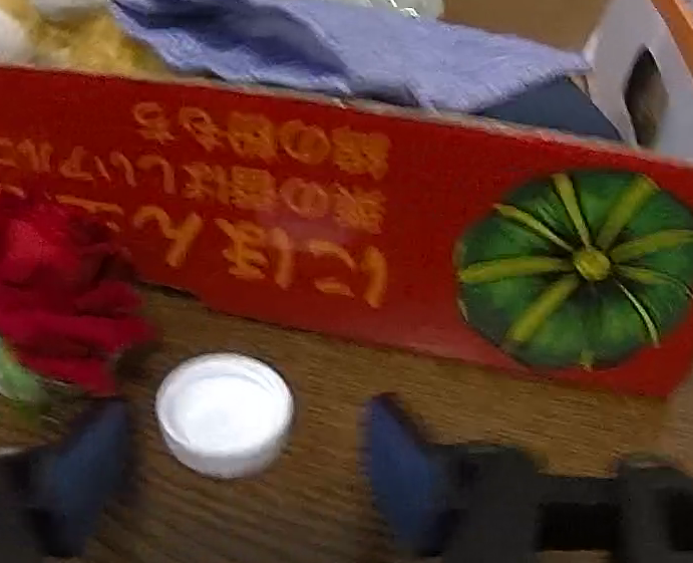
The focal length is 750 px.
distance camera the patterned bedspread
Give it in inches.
This image doesn't seem to have a patterned bedspread in it.

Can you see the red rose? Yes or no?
yes

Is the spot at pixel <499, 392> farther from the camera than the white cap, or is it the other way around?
It would be the spot at pixel <499, 392>.

